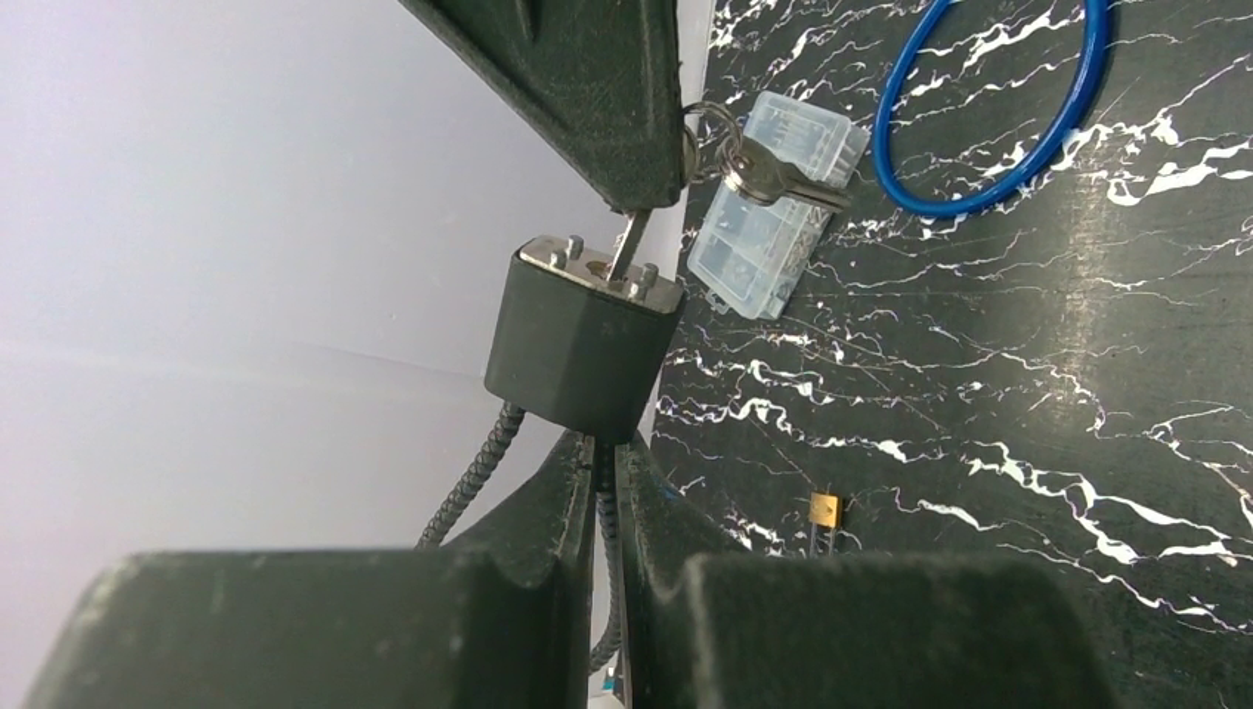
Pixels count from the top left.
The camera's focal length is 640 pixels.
Width of the dark lock please.

32 mm

Find the distance between the key near (763, 177) and the camera.

127 mm

Along the viewing direction, how far away is the dark lock?

119 mm

